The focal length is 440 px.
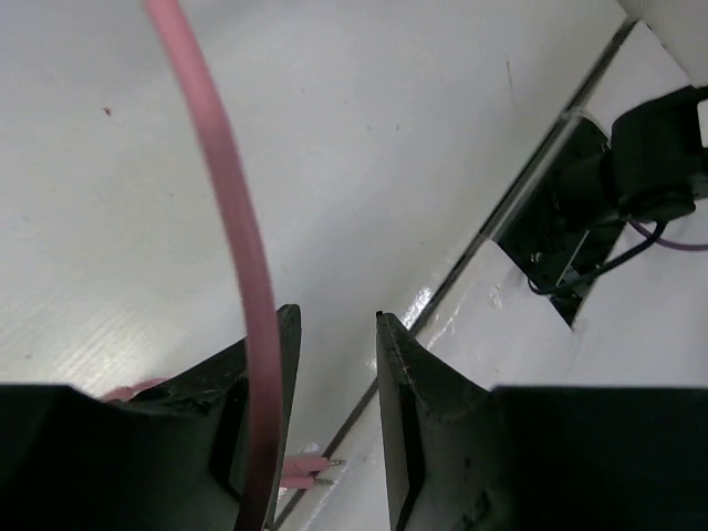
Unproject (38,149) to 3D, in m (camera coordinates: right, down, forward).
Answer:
(-0.208, -0.079, 0.283)

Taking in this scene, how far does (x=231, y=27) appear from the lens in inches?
13.63

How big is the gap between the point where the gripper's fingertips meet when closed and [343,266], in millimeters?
201

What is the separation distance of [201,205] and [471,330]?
24.4 centimetres

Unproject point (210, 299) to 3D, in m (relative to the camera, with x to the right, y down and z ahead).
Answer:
(-0.102, 0.021, 0.308)

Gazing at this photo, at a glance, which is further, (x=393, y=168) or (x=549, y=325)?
(x=549, y=325)

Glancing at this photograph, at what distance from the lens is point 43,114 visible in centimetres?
28.7

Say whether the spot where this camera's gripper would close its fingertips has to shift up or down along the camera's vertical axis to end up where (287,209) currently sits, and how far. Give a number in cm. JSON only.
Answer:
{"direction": "up", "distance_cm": 6.3}

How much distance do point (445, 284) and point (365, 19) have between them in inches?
9.95

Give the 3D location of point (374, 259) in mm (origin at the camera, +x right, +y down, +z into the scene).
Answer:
(17, -8, 360)

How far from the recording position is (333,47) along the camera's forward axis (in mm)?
378

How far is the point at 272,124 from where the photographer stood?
1.136 feet

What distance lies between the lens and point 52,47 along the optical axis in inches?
11.65

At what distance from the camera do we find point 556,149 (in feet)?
1.463

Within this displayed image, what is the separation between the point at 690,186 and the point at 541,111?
189 mm

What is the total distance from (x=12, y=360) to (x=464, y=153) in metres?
0.384

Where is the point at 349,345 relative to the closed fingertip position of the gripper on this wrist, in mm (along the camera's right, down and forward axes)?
(2, 43, 191)

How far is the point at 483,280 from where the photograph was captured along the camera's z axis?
391mm

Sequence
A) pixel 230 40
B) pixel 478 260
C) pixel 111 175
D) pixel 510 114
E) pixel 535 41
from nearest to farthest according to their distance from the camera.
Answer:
pixel 111 175 → pixel 230 40 → pixel 478 260 → pixel 510 114 → pixel 535 41

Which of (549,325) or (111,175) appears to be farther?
(549,325)

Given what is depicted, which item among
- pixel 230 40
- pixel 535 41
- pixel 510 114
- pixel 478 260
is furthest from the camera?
pixel 535 41

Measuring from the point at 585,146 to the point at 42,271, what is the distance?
1.640ft

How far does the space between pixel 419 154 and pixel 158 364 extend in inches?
10.80

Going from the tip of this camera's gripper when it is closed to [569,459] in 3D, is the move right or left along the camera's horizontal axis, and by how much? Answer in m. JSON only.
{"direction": "right", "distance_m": 0.021}

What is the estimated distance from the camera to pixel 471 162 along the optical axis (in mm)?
414

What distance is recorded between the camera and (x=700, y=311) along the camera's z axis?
0.503 metres
